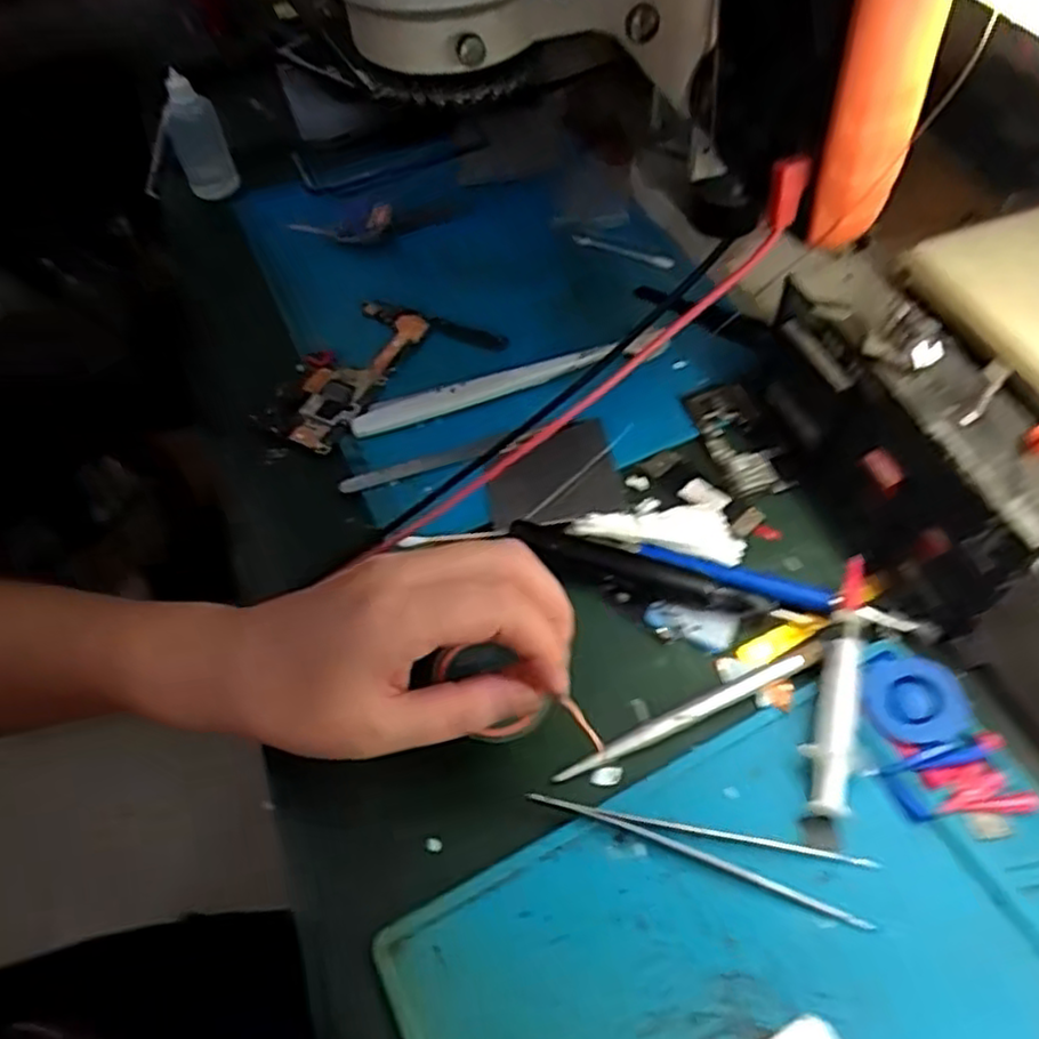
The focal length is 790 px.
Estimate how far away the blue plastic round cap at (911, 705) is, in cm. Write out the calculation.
Edge pixels: (862, 705), (971, 705)
Physical span across the view ≈ 4.4 cm
Span in pixels = 971 - 862 = 109 px
Depth = focal length × physical span / span in pixels = 790 × 4.4 / 109 = 31.9 cm
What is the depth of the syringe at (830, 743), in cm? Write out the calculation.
Edge pixels: (844, 612), (821, 846)
Physical span across the view ≈ 9.4 cm
Span in pixels = √((844 - 821)² + (846 - 612)²) = 235 px
Depth = focal length × physical span / span in pixels = 790 × 9.4 / 235 = 31.6 cm
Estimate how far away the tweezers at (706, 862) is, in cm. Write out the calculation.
Edge pixels: (534, 793), (875, 926)
Physical span across the view ≈ 13.9 cm
Span in pixels = √((875 - 534)² + (926 - 793)²) = 366 px
Depth = focal length × physical span / span in pixels = 790 × 13.9 / 366 = 30.0 cm
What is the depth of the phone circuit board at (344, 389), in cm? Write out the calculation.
Edge pixels: (404, 310), (292, 444)
Physical span across the view ≈ 10.3 cm
Span in pixels = √((404 - 292)² + (444 - 310)²) = 175 px
Depth = focal length × physical span / span in pixels = 790 × 10.3 / 175 = 46.5 cm
